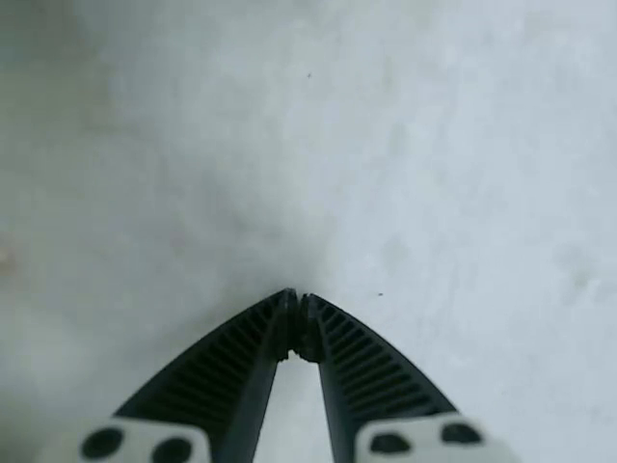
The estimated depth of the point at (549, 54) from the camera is 0.132 meters.
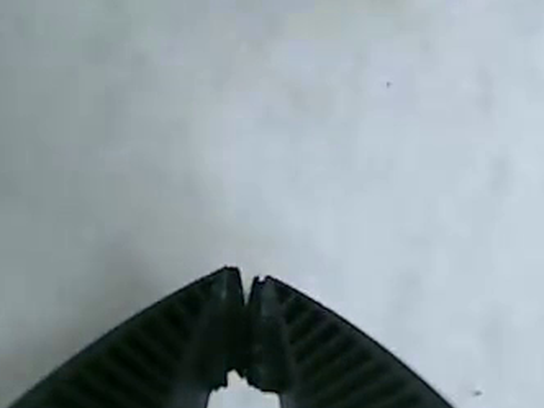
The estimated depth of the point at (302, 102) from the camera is 0.159 meters.
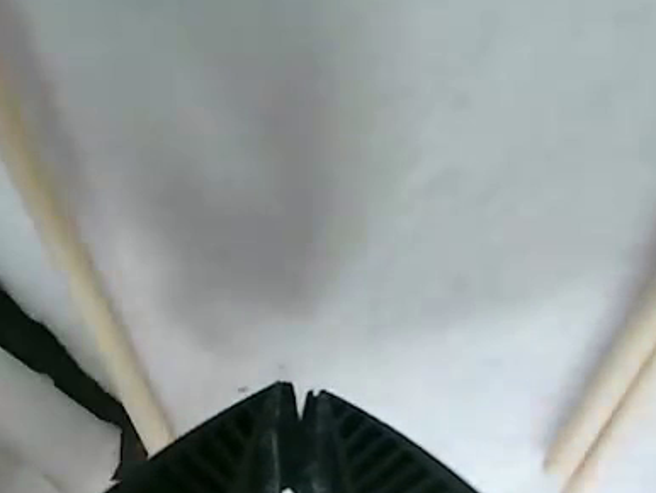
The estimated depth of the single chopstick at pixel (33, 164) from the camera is 0.135 meters.
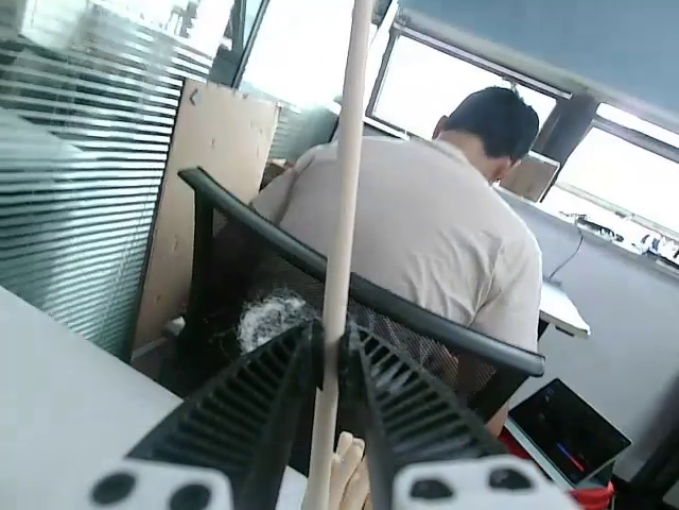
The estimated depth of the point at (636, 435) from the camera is 1.891 meters.
